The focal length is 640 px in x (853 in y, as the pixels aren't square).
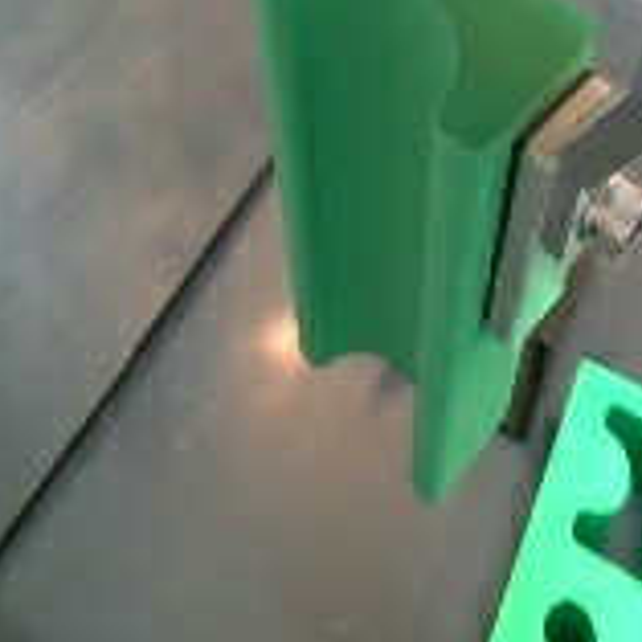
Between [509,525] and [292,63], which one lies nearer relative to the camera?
[292,63]

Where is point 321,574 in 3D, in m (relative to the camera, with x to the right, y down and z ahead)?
(0.000, 0.099, 0.335)

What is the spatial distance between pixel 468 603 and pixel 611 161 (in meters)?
0.261

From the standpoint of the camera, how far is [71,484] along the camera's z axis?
374mm

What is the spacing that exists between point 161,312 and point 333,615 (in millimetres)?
180

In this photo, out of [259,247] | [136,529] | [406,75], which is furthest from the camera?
[259,247]

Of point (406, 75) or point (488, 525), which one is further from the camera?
point (488, 525)

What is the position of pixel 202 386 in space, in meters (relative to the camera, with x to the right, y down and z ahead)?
(-0.071, 0.030, 0.395)

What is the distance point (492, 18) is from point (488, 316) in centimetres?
4.7

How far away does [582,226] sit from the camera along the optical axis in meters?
0.103

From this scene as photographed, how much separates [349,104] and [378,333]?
0.059 meters

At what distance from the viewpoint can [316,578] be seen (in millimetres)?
335

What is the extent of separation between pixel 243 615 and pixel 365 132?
23.6cm

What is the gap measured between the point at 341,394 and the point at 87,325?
15.2 cm

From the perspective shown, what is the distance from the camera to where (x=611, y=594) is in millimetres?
267

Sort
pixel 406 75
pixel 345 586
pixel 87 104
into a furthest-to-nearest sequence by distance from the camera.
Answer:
1. pixel 87 104
2. pixel 345 586
3. pixel 406 75

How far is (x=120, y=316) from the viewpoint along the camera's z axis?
1.302ft

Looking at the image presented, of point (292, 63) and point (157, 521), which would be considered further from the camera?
point (157, 521)

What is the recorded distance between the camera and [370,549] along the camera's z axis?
33.9 centimetres

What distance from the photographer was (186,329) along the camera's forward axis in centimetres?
41.5

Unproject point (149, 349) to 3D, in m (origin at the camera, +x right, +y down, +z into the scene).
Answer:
(-0.107, 0.013, 0.411)

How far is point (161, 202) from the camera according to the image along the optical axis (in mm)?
418

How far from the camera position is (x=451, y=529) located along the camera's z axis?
339 mm
